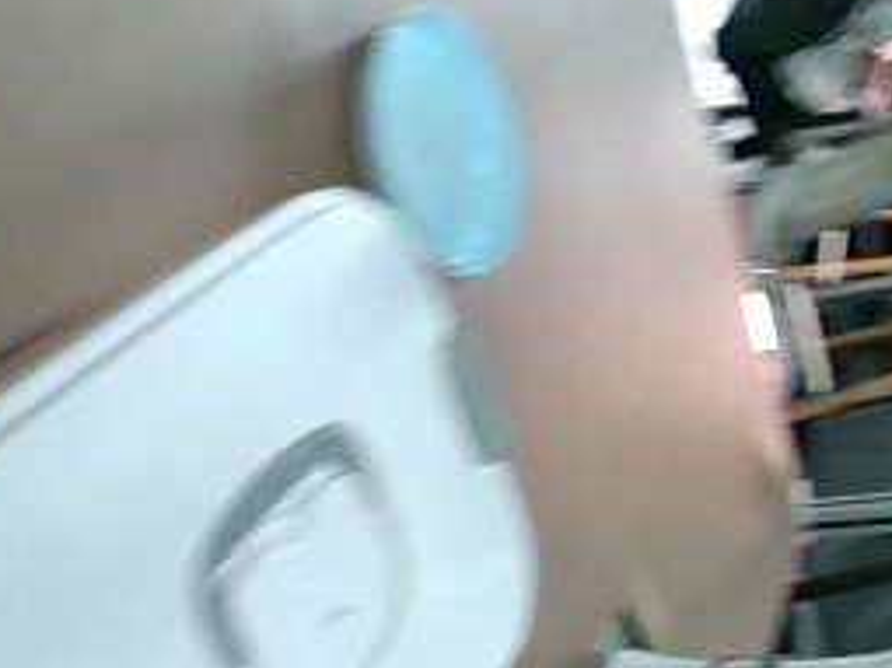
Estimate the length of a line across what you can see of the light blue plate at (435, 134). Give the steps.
True span: about 18.4 cm
Edges: (422, 7), (452, 275)
Span in pixels = sqrt((452 - 422)^2 + (275 - 7)^2) = 270 px
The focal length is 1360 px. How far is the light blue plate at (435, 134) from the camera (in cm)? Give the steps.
Distance from the camera = focal length * true span / span in pixels = 1360 * 18.4 / 270 = 92.7 cm
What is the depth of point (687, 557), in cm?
138.0
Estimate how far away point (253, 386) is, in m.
0.507
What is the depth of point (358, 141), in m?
0.878
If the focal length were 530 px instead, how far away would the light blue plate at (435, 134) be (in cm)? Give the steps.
Distance from the camera = focal length * true span / span in pixels = 530 * 18.4 / 270 = 36.1 cm
